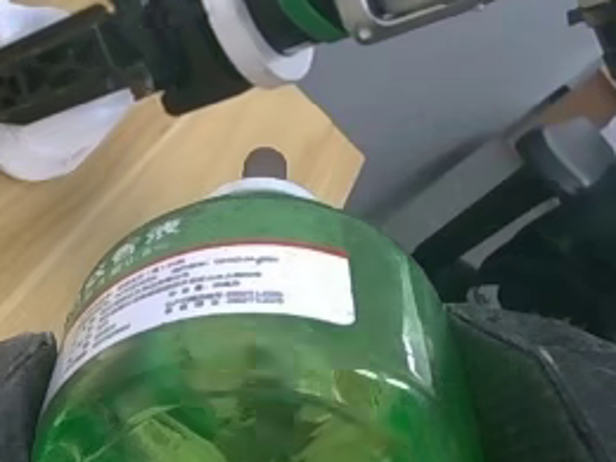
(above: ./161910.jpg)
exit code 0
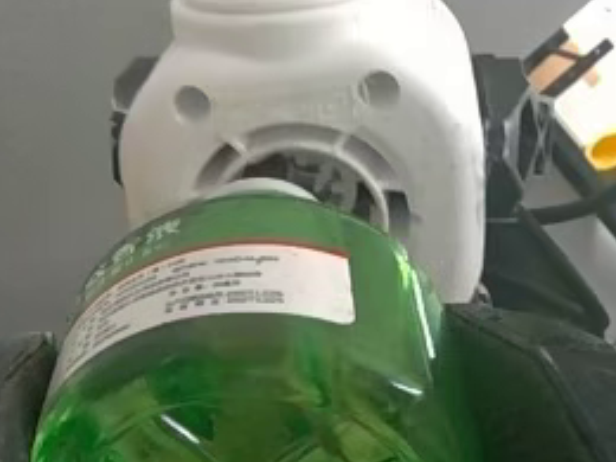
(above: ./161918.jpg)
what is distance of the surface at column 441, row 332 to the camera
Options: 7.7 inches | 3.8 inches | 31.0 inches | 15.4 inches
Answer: 3.8 inches
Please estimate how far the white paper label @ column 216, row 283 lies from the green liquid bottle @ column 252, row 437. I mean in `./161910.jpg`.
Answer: 0.6 inches
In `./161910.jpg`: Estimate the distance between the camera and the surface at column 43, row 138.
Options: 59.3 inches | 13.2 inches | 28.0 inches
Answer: 13.2 inches
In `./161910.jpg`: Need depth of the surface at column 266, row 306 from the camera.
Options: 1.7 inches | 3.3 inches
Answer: 3.3 inches
